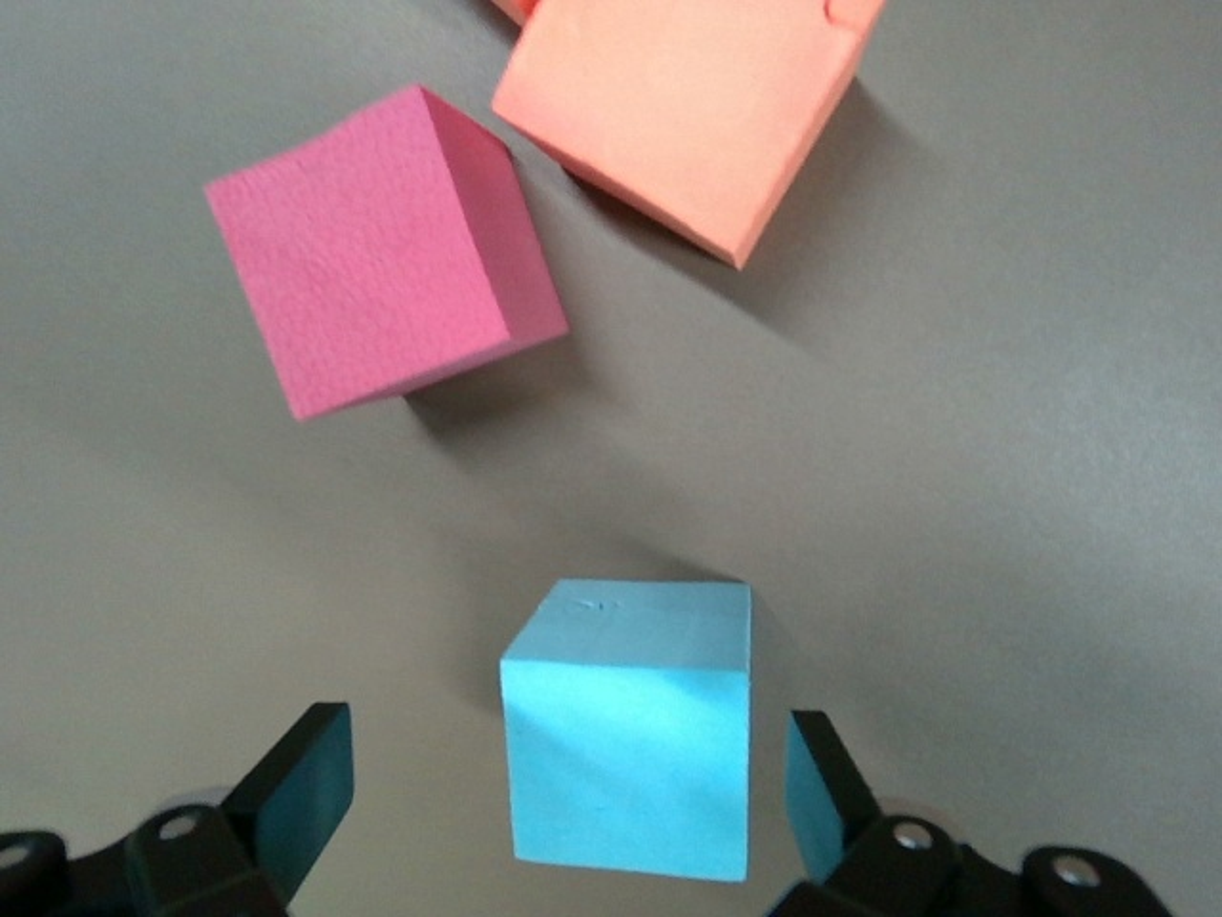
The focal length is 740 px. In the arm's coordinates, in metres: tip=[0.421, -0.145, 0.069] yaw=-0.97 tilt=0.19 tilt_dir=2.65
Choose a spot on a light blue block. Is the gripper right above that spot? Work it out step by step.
Light blue block: pixel (625, 677)
Going straight down, the gripper lands at: (585, 711)
Error right in the picture ≈ 0.009 m
Error up in the picture ≈ 0.010 m
Picture right, in the arm's axes = (cos(yaw), sin(yaw)) = (cos(-0.97), sin(-0.97)) = (0.565, -0.825)
Picture up, in the arm's axes = (-sin(yaw), cos(yaw)) = (0.825, 0.565)
Move = error right × picture right + error up × picture up = 0.009 × (0.565, -0.825) + 0.010 × (0.825, 0.565) = (0.013, -0.002) m
New position = tip + move = (0.421, -0.145) + (0.013, -0.002) = (0.434, -0.147) m
Length of the move = √(0.013² + (-0.002)²) = 0.013 m
Lined up (within 0.02 m)? 0.013 < 0.02, so yes
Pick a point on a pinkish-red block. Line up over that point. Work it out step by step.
Pinkish-red block: pixel (384, 243)
Going straight down, the gripper lands at: (585, 711)
Error right in the picture ≈ -0.045 m
Error up in the picture ≈ 0.112 m
Picture right, in the arm's axes = (cos(yaw), sin(yaw)) = (cos(-0.97), sin(-0.97)) = (0.565, -0.825)
Picture up, in the arm's axes = (-sin(yaw), cos(yaw)) = (0.825, 0.565)
Move = error right × picture right + error up × picture up = -0.045 × (0.565, -0.825) + 0.112 × (0.825, 0.565) = (0.067, 0.100) m
New position = tip + move = (0.421, -0.145) + (0.067, 0.100) = (0.488, -0.045) m
Length of the move = √(0.067² + 0.100²) = 0.120 m
Already lined up (within 0.02 m)? 0.120 ≥ 0.02, so no
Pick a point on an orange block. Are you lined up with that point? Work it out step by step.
Orange block: pixel (690, 106)
Going straight down, the gripper lands at: (585, 711)
Error right in the picture ≈ 0.025 m
Error up in the picture ≈ 0.136 m
Picture right, in the arm's axes = (cos(yaw), sin(yaw)) = (cos(-0.97), sin(-0.97)) = (0.565, -0.825)
Picture up, in the arm's axes = (-sin(yaw), cos(yaw)) = (0.825, 0.565)
Move = error right × picture right + error up × picture up = 0.025 × (0.565, -0.825) + 0.136 × (0.825, 0.565) = (0.126, 0.056) m
New position = tip + move = (0.421, -0.145) + (0.126, 0.056) = (0.547, -0.089) m
Length of the move = √(0.126² + 0.056²) = 0.138 m
Lined up (within 0.02 m)? 0.138 ≥ 0.02, so no
